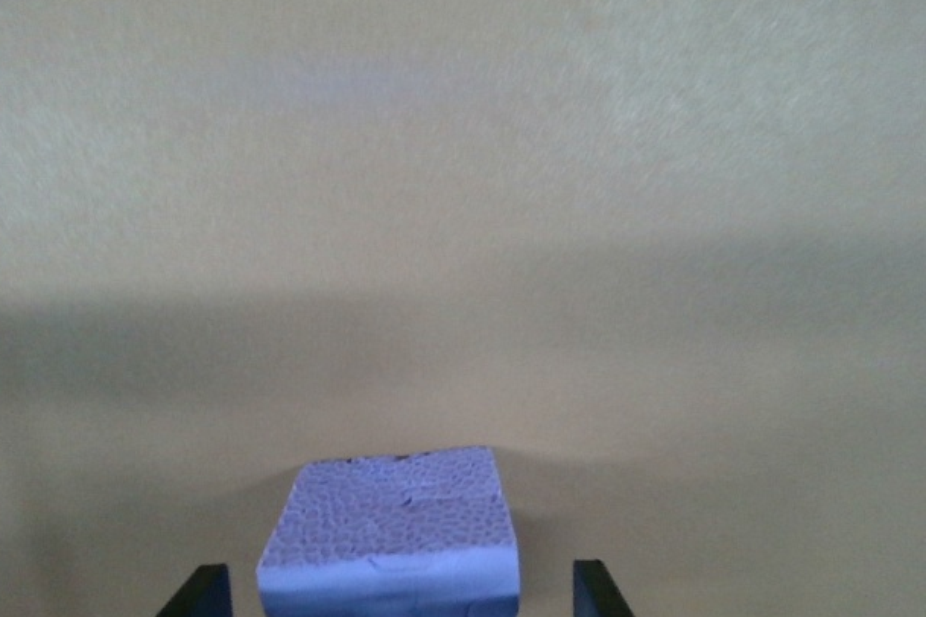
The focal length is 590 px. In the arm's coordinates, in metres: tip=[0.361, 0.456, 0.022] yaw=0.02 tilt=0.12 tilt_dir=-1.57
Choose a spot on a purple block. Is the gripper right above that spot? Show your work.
Purple block: at (396, 573)
Going straight down, the gripper lands at: (404, 570)
Offset right in the image: about 0.000 m
Offset up in the image: about 0.023 m
Image right, in the arm's axes = (cos(yaw), sin(yaw)) = (cos(0.02), sin(0.02)) = (1.000, 0.020)
Image up, in the arm's axes = (-sin(yaw), cos(yaw)) = (-0.020, 1.000)
Move = offset right * image right + offset up * image up = 0.000 * (1.000, 0.020) + 0.023 * (-0.020, 1.000) = (0.000, 0.023) m
New position = tip + move = (0.361, 0.456) + (0.000, 0.023) = (0.361, 0.479) m
Length of the move = sqrt(0.000^2 + 0.023^2) = 0.023 m
Lined up (within 0.02 m)? 0.023 >= 0.02, so no
